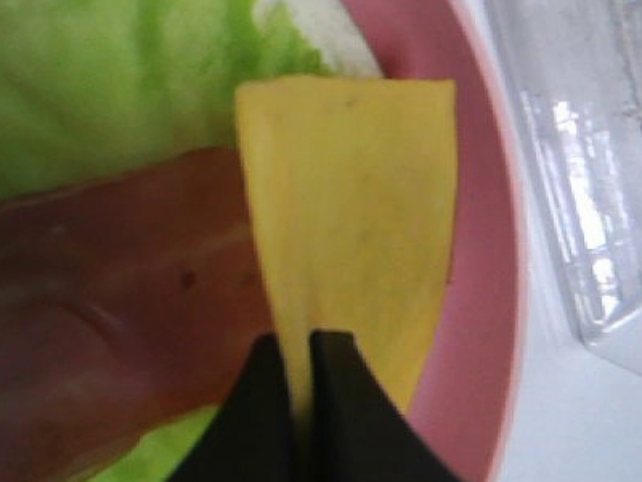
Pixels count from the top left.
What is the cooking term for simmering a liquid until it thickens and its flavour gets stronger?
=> Reducing
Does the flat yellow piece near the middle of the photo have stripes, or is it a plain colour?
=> It is a plain yellow colour with no stripes.
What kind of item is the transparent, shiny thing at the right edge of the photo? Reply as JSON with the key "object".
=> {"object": "clear plastic container"}
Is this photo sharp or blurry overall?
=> Somewhat blurry
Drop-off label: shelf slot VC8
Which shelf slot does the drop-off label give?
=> The label gives shelf slot VC8.
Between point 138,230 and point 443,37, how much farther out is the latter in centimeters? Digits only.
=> 3.4
